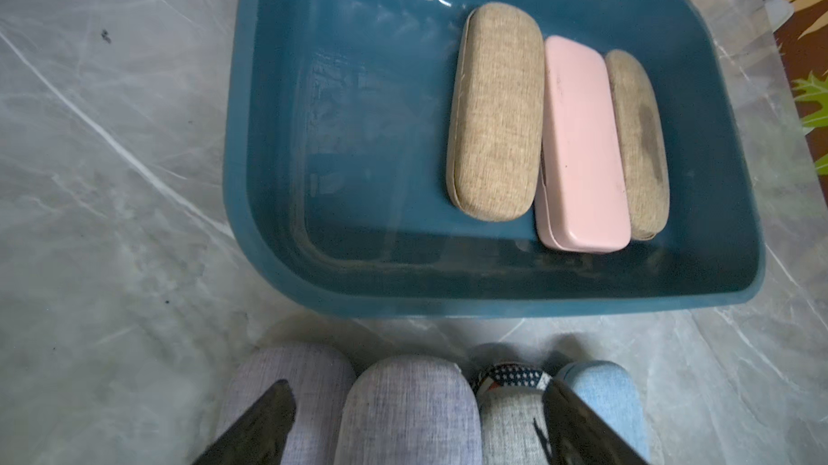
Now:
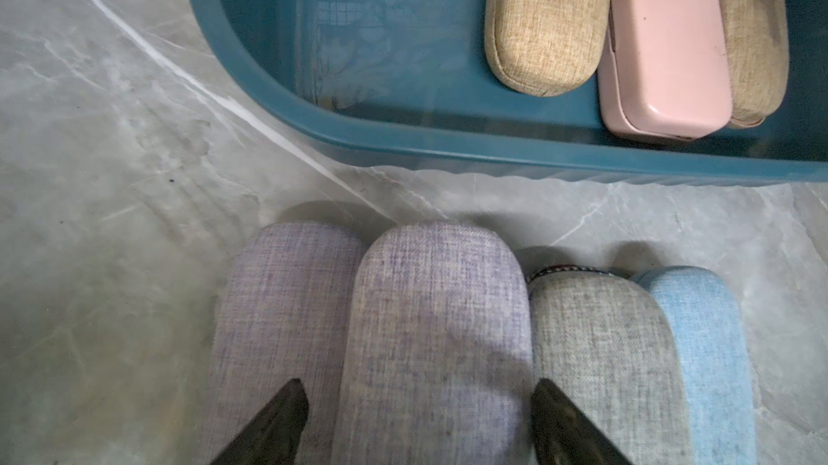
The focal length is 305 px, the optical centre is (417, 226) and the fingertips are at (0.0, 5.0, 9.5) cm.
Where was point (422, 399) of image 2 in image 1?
out of view
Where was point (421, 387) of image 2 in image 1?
out of view
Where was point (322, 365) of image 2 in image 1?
out of view
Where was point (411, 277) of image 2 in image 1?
[390, 417]
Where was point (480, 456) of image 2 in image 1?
out of view
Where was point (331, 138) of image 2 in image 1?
[326, 310]
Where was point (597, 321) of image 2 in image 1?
[528, 435]
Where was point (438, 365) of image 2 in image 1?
out of view
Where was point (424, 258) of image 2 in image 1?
[401, 399]
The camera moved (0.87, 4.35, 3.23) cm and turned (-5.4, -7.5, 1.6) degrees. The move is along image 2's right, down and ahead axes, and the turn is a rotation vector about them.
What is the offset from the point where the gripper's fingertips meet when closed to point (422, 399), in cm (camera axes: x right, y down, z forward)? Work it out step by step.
In image 1: out of view, so can't triangulate
Depth ≈ 8.4 cm
Right of the camera ≈ 0.1 cm
Down from the camera ≈ 4.5 cm
Offset = (right, down, depth) − fingertips = (0.1, 4.5, 8.4) − (0.0, 5.0, 9.5) = (0.1, -0.5, -1.1) cm
Between the fingers? maybe
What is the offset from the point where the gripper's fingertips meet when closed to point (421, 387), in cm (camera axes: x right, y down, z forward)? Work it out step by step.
In image 1: out of view, so can't triangulate
Depth ≈ 8.4 cm
Right of the camera ≈ 0.1 cm
Down from the camera ≈ 4.2 cm
Offset = (right, down, depth) − fingertips = (0.1, 4.2, 8.4) − (0.0, 5.0, 9.5) = (0.1, -0.8, -1.1) cm
Between the fingers? maybe
